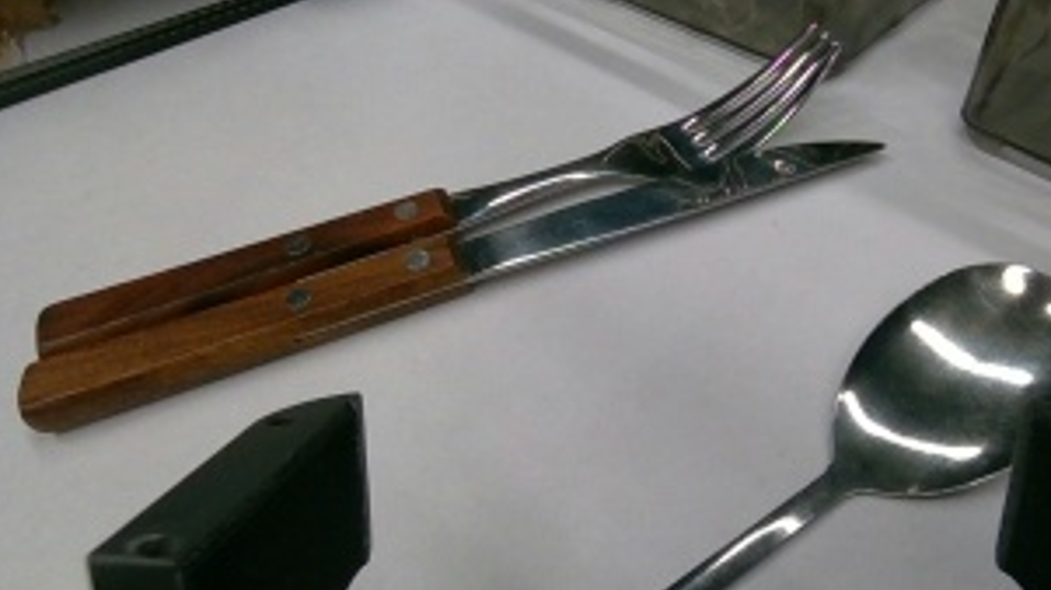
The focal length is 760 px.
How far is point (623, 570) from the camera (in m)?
0.133
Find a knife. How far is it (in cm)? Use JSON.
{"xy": [109, 375], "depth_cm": 15.9}
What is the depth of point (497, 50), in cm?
23.6
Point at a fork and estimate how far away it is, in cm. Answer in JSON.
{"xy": [724, 130], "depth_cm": 19.4}
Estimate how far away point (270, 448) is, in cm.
7.3
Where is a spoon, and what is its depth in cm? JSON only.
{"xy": [979, 347], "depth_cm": 13.4}
